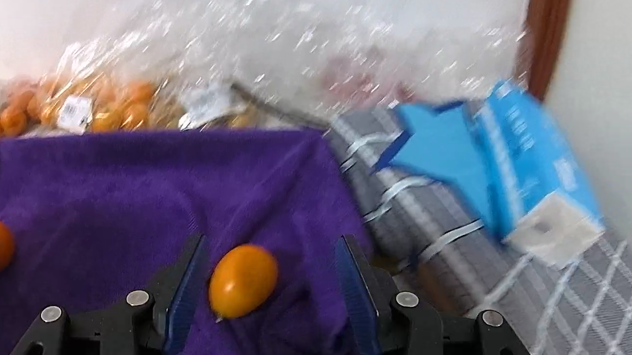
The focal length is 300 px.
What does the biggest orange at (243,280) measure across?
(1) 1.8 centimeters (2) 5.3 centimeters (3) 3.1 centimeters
(3) 3.1 centimeters
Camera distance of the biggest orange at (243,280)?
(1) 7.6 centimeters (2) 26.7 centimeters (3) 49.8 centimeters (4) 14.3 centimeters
(4) 14.3 centimeters
